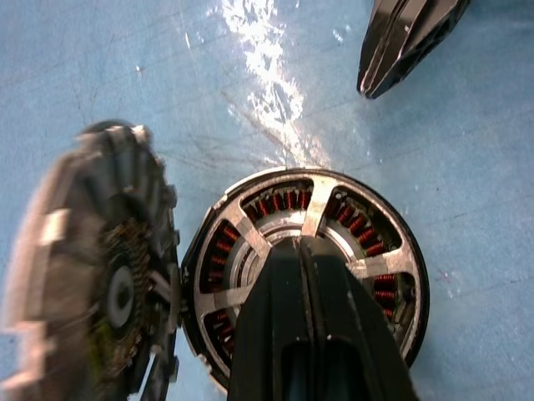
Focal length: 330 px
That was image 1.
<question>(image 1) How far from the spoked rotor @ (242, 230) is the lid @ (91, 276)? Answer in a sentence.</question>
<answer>I'd say 54 millimeters.</answer>
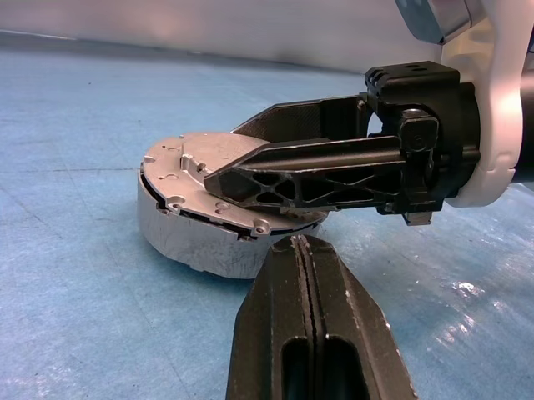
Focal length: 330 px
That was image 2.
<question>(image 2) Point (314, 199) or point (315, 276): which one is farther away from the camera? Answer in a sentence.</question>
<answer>Point (314, 199) is further away.</answer>
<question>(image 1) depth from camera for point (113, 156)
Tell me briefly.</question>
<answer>Looks like 75 millimeters.</answer>
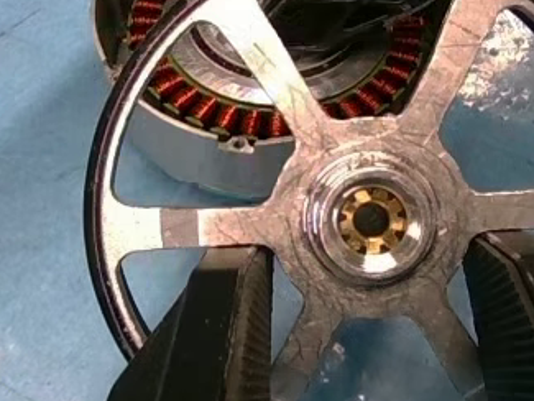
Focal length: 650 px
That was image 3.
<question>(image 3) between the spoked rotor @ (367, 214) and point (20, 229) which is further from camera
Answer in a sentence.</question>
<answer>It's point (20, 229).</answer>
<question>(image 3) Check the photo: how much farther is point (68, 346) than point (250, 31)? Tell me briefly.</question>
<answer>Looks like 52 millimeters.</answer>
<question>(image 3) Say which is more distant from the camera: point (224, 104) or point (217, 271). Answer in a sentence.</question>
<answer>Point (224, 104) is further.</answer>
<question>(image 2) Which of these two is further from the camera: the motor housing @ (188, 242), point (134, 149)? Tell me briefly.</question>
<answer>Looks like point (134, 149).</answer>
